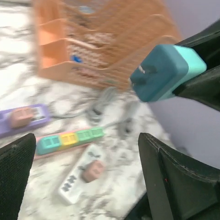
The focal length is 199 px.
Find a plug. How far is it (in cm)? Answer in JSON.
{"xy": [166, 71], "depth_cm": 14.4}
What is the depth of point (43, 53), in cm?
58.0
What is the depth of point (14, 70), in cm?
51.4
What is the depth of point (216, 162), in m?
0.76
